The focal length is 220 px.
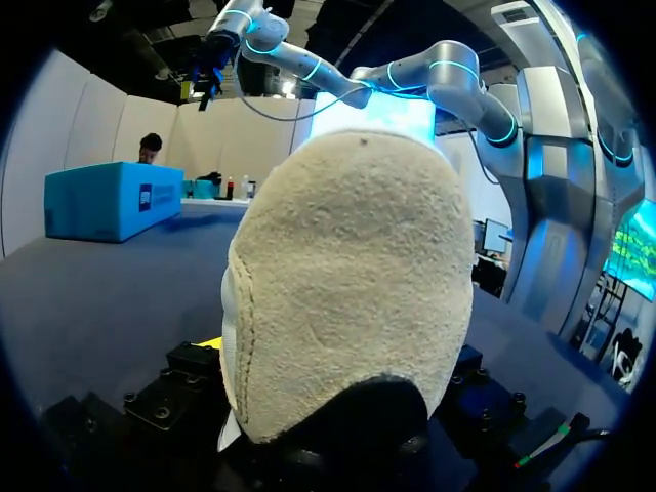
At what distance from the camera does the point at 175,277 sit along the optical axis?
0.666 ft

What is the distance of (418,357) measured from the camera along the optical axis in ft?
0.151

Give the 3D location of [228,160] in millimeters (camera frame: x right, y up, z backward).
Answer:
(-1058, 974, -2021)

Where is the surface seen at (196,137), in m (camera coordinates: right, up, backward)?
(-1.512, 1.314, -1.937)

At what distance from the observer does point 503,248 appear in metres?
2.045

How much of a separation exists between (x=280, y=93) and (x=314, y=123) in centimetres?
281.1

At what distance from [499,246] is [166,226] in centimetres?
298.6

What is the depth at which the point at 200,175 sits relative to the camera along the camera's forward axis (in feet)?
6.669

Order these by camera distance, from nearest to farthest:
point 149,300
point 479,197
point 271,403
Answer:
1. point 271,403
2. point 149,300
3. point 479,197

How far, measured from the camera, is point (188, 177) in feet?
6.648

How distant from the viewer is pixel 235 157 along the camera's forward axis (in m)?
2.018

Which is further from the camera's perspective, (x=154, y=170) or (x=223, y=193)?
(x=223, y=193)

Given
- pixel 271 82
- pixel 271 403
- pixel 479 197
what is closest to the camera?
pixel 271 403

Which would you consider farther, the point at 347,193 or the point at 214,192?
the point at 214,192

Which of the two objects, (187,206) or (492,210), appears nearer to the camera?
(187,206)

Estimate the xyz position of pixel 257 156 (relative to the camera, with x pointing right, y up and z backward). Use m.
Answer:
(-0.714, 0.985, -2.029)

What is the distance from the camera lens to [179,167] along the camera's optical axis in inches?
78.45

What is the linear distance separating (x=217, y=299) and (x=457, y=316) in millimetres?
195

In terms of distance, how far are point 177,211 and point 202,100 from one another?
1.114 ft

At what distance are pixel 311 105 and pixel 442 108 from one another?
78.30 inches

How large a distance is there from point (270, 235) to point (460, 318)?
5.6 centimetres

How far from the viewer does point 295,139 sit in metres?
2.003

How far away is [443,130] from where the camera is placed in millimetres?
2763
